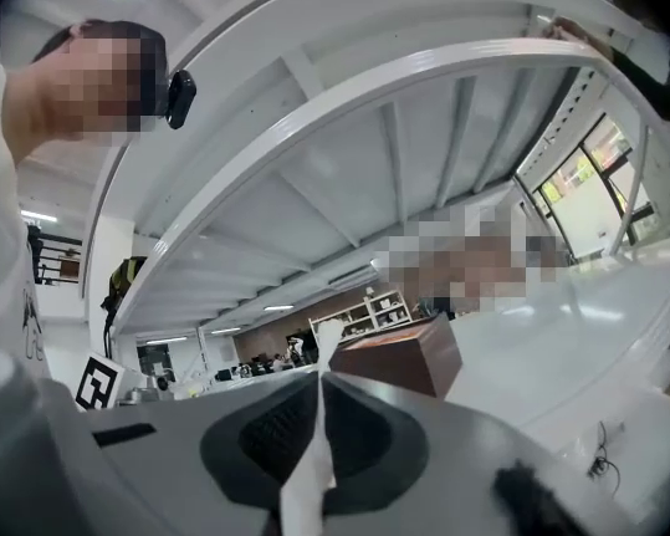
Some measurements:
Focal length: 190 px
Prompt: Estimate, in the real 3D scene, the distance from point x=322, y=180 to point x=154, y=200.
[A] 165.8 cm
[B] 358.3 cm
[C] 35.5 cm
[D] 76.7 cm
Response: A

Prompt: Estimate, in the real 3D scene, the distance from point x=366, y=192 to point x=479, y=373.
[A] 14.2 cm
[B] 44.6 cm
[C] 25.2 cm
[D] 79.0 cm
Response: B

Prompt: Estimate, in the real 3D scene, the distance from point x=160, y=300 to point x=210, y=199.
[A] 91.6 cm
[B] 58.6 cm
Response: B

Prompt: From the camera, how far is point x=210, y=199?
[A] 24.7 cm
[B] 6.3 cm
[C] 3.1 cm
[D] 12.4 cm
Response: A

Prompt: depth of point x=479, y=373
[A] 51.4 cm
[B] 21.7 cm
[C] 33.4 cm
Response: B

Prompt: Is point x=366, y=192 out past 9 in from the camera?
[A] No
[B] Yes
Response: B

